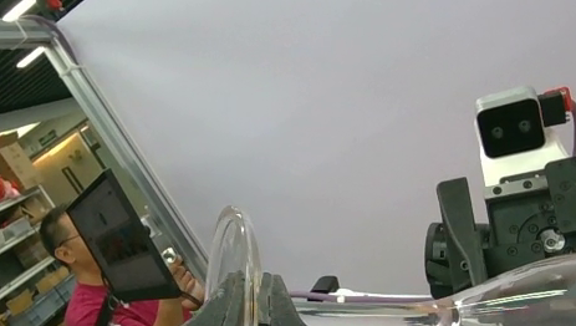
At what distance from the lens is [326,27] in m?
0.783

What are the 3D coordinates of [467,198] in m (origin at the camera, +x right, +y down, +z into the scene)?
(0.123, 0.025, 0.368)

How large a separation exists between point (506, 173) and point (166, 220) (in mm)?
610

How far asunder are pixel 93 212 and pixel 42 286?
397.8 centimetres

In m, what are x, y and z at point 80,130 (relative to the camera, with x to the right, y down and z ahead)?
(-1.980, -0.308, 5.097)

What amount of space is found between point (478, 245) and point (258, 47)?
0.540 metres

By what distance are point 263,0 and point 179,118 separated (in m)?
0.221

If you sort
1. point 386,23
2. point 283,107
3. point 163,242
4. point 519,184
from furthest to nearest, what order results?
1. point 163,242
2. point 283,107
3. point 386,23
4. point 519,184

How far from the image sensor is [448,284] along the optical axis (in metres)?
0.440

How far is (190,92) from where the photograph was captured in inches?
33.09

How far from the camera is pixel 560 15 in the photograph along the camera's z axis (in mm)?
728

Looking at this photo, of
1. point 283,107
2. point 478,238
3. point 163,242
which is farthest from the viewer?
point 163,242

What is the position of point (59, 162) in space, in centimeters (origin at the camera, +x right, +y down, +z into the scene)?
(-206.8, -0.1, 479.8)

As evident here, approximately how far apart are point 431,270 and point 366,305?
9.5cm

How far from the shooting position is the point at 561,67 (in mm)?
742

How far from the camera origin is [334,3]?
0.773 metres

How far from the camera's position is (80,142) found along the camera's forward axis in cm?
500.7

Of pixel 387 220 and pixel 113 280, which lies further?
pixel 113 280

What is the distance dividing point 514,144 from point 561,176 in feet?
0.142

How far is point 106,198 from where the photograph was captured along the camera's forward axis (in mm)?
781

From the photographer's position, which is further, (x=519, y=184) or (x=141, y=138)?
(x=141, y=138)

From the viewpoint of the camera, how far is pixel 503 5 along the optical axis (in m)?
0.737
